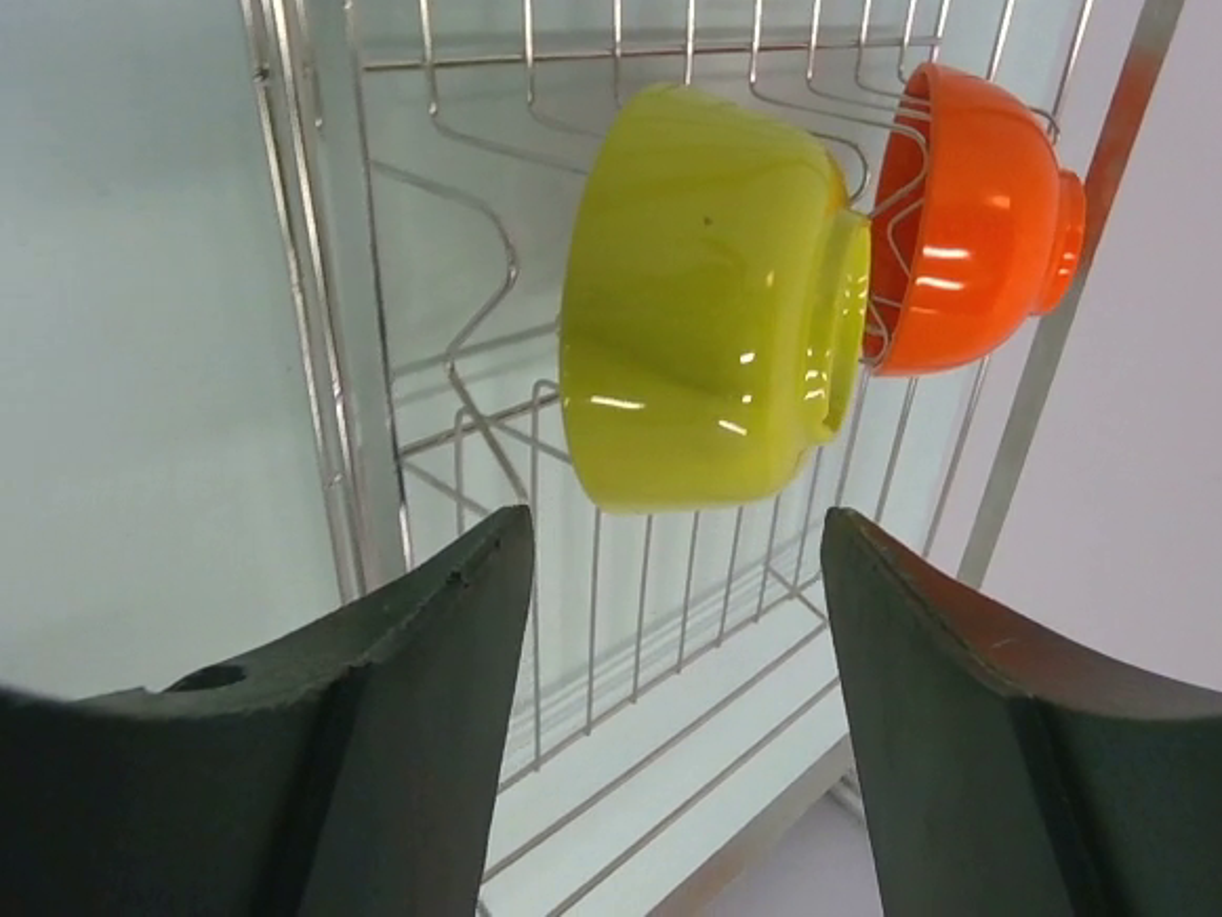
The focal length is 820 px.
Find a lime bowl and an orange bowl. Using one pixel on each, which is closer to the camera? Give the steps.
Lime bowl: at (707, 295), depth ≈ 16.8 cm
Orange bowl: at (976, 215), depth ≈ 25.1 cm
Depths: 16.8 < 25.1
Closer to the camera: lime bowl
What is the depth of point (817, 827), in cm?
78.7
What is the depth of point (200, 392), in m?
0.221
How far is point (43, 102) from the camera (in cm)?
17.3
